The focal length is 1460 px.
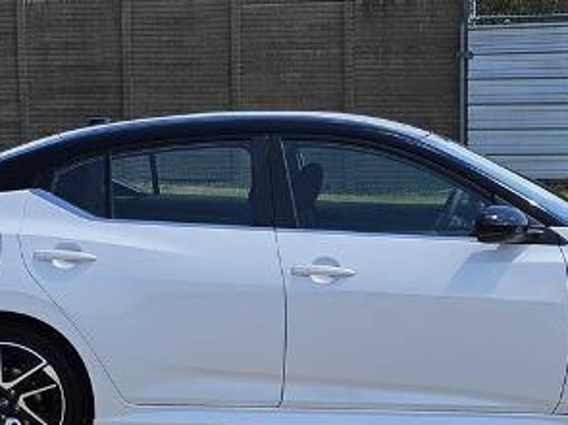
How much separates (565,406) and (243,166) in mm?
1695

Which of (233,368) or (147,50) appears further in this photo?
(147,50)

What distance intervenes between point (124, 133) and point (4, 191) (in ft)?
1.87

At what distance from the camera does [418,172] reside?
20.3 ft

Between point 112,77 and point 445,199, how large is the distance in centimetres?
1720

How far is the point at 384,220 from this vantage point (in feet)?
20.2

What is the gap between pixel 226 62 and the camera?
22267 millimetres

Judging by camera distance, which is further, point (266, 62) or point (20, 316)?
point (266, 62)

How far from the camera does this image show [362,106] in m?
21.7

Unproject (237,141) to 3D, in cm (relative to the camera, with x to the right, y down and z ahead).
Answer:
(-20, -31, 631)

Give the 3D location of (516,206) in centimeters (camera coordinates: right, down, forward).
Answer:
(98, -2, 611)

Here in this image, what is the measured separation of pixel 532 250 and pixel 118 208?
1.77m

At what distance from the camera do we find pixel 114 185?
6.31m

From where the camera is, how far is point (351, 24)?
2162cm

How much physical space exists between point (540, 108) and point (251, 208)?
15.4 m

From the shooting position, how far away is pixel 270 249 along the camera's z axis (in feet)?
20.0

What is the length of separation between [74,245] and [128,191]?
13.6 inches

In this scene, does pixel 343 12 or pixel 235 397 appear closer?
pixel 235 397

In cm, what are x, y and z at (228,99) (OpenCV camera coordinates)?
(-85, -172, 2229)

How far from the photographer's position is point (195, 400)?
20.1 ft

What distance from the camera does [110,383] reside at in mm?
6131
